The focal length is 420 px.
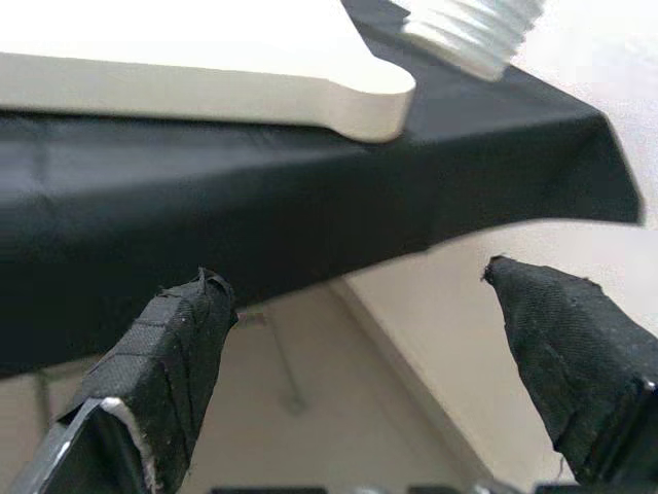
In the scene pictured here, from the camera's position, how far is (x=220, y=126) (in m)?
0.261

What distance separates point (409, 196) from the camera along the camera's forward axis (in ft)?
0.949

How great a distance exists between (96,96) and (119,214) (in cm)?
8.8

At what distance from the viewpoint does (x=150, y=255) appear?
21.6cm

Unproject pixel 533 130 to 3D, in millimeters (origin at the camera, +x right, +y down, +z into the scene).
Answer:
(159, -91, 327)

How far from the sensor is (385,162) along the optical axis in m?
0.267

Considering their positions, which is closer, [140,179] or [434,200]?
[140,179]

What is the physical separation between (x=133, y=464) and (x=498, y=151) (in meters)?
0.313

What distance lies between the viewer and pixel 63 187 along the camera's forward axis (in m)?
0.196

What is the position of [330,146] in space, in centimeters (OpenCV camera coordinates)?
(-0.1, -6.2, 26.1)

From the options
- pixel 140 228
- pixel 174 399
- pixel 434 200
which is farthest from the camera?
pixel 434 200

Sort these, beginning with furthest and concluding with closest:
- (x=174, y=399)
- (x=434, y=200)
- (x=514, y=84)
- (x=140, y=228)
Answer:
(x=514, y=84) > (x=434, y=200) > (x=140, y=228) > (x=174, y=399)

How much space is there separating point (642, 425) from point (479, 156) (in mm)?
267

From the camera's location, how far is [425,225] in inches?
12.32

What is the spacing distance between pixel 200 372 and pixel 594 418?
0.236 feet

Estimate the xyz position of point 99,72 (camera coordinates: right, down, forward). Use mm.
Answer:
(-134, -99, 237)

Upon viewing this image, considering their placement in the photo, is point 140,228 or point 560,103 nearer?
point 140,228

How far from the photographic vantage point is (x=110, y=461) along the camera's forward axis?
0.062 metres

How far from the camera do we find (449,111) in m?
0.324

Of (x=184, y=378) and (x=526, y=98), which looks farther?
(x=526, y=98)

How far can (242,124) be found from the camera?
0.872 ft

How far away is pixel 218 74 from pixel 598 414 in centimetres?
24.7

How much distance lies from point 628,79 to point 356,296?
633 mm
